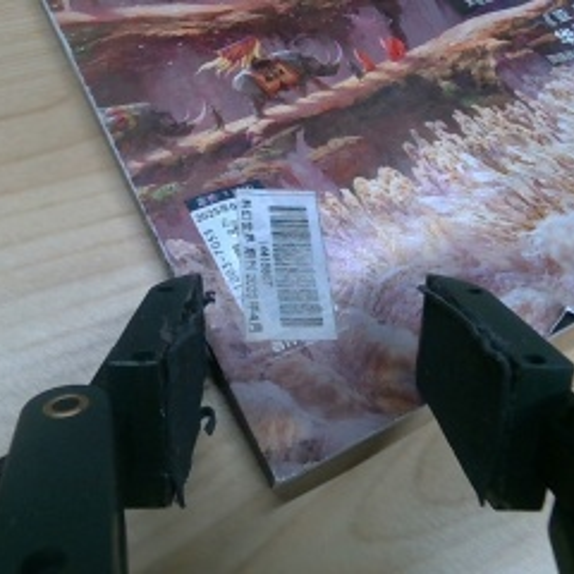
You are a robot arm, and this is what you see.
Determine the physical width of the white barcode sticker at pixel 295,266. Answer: Somewhere near 1.8 cm.
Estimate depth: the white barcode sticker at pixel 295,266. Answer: Close to 10.9 cm.
